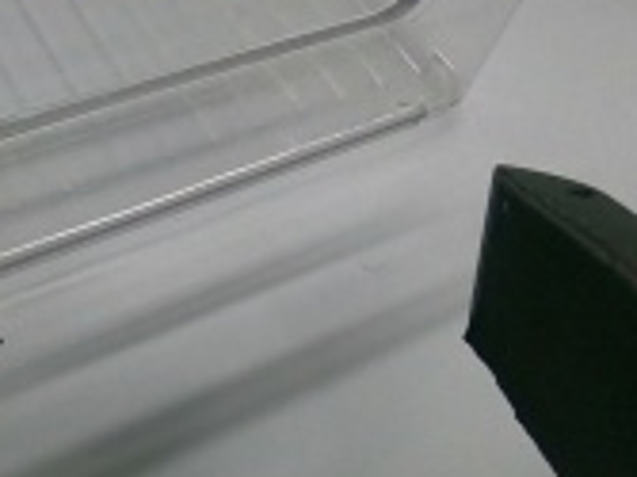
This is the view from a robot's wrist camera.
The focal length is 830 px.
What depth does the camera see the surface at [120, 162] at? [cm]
around 15.9 cm

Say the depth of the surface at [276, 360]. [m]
around 0.149 m

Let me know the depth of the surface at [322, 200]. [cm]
around 17.0 cm

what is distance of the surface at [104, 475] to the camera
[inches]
around 5.1 in

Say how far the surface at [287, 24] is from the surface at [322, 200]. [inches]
around 1.9 in

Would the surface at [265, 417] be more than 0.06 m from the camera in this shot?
yes

